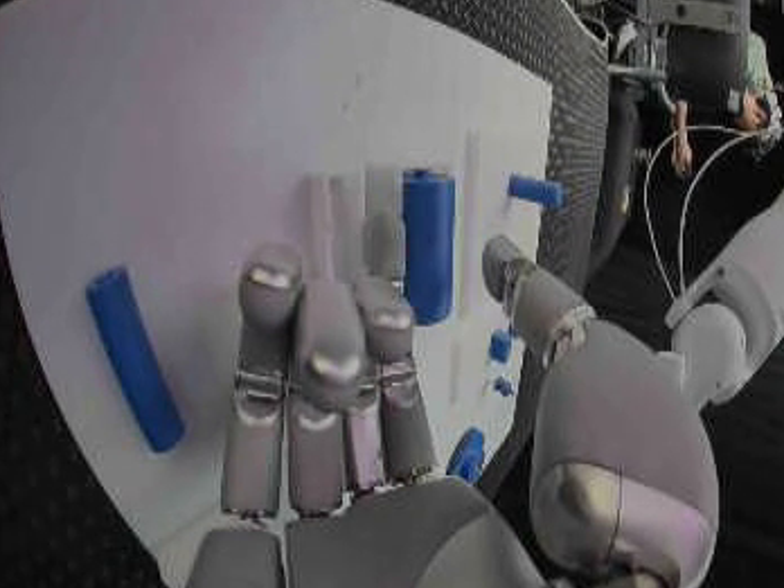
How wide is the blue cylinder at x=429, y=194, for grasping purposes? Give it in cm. Around 2.2 centimetres across.
